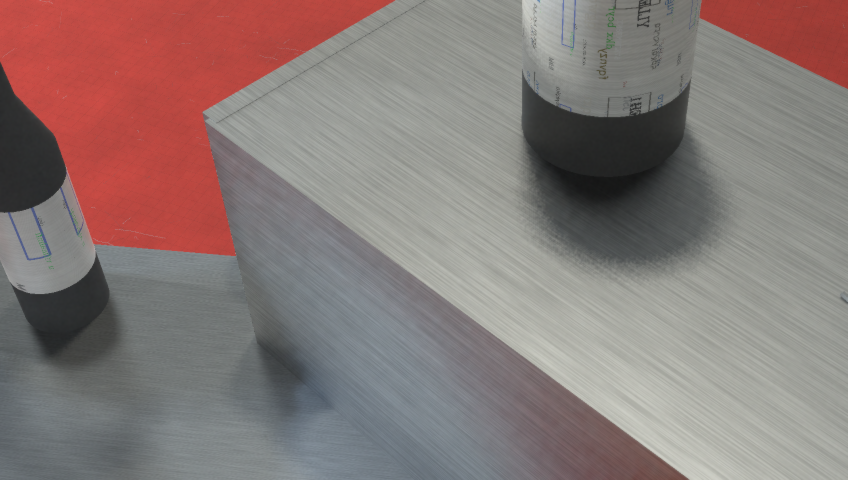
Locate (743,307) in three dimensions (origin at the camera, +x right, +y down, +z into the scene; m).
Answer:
(0.148, 0.031, 0.557)

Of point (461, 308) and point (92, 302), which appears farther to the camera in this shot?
point (92, 302)

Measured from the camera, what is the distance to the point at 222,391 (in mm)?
785

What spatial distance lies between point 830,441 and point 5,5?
0.888m

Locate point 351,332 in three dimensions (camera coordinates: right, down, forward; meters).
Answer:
(-0.041, 0.052, 0.679)

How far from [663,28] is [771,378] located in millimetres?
169

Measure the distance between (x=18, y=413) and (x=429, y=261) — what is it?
1.128ft

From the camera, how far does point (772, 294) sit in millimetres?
562

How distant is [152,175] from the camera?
942mm

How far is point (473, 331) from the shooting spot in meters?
0.567

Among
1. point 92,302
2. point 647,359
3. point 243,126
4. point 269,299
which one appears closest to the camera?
point 647,359

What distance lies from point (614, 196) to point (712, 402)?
0.135m

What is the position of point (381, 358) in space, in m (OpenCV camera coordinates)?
(-0.024, 0.066, 0.667)

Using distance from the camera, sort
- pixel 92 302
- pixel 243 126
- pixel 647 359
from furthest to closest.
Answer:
pixel 92 302, pixel 243 126, pixel 647 359

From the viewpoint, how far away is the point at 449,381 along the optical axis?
0.617 metres

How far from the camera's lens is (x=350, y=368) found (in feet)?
2.329

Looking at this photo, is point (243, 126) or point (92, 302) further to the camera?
point (92, 302)

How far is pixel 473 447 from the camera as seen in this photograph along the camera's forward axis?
2.094 feet

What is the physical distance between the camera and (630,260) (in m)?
0.582

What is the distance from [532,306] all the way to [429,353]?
2.98 inches

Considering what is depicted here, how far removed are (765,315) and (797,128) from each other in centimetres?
13.7

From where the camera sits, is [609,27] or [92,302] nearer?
[609,27]

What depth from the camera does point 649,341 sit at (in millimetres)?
546
